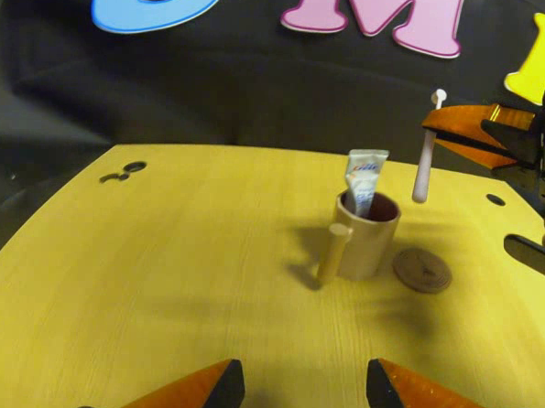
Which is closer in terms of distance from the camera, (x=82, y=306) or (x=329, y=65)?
(x=82, y=306)

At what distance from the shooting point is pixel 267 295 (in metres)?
0.32

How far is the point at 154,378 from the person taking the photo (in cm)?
21.9

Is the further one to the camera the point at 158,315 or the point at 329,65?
the point at 329,65

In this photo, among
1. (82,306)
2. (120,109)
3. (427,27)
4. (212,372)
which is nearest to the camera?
(212,372)

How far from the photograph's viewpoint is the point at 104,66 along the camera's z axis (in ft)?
1.63

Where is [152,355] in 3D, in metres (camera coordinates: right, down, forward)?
(-0.128, 0.167, 0.242)

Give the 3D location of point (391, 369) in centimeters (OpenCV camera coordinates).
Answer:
(5.6, 9.1, 11.3)

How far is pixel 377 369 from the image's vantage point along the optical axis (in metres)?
0.12

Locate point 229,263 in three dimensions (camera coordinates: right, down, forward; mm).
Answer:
(-56, 85, 367)

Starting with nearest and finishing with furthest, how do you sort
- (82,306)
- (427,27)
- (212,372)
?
(212,372) → (82,306) → (427,27)

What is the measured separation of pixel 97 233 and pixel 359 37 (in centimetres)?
59.3

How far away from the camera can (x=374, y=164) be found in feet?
1.01

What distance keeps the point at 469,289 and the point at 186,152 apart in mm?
646

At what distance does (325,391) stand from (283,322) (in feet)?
0.32

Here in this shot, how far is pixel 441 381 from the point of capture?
214 mm

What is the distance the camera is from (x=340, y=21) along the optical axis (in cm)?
43.7

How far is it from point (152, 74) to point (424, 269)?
659 mm

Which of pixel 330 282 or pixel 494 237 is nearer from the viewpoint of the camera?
pixel 330 282

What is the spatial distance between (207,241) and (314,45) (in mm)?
444

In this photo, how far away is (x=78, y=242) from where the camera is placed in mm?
381

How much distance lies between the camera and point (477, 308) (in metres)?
0.30

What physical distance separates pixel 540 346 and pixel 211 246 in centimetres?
50.3
